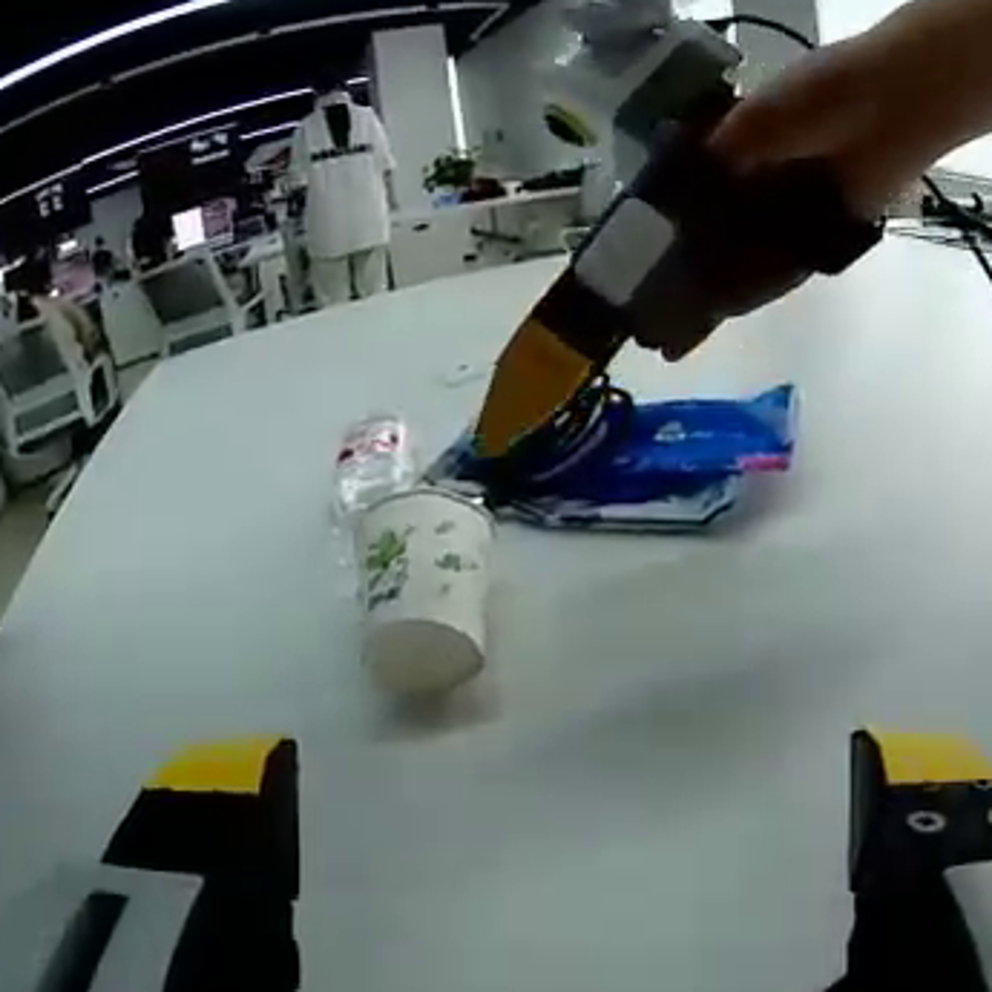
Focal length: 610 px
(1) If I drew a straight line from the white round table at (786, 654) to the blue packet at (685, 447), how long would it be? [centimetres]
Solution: approximately 16.2 centimetres
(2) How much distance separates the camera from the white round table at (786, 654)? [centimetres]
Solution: approximately 25.7 centimetres
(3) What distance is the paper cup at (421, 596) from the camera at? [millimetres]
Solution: approximately 239 millimetres
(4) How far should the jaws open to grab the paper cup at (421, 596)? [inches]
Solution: approximately 2.2 inches
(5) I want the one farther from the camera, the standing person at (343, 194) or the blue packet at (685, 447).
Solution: the standing person
